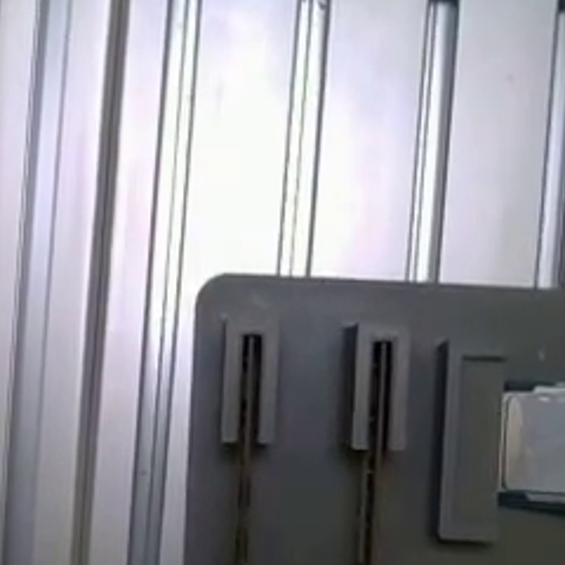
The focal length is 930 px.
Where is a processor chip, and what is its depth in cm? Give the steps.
Pixel: (563, 429)
Endpoints: (559, 506), (564, 384)
Size in the image = √((564 − 559)² + (506 − 384)²) = 122 px
Real size ≈ 3.5 cm
Distance from the camera = focal length × real size ÷ size in the image = 930 × 3.5 ÷ 122 = 26.7 cm
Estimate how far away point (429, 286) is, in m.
0.274
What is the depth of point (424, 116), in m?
0.279
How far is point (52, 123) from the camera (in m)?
0.280
